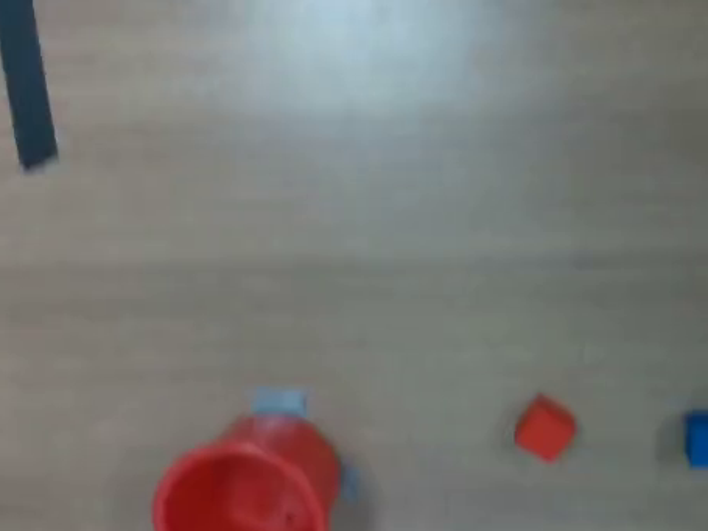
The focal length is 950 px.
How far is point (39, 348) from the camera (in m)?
0.573
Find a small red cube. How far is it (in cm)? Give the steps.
Location: (546, 427)
Edges: (521, 415), (570, 442)
Span in pixels = √((570 − 521)² + (442 − 415)²) = 56 px
Physical span ≈ 3.2 cm
Depth = focal length × physical span ÷ span in pixels = 950 × 3.2 ÷ 56 = 54.3 cm
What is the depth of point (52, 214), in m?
0.547
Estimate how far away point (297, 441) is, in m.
0.542
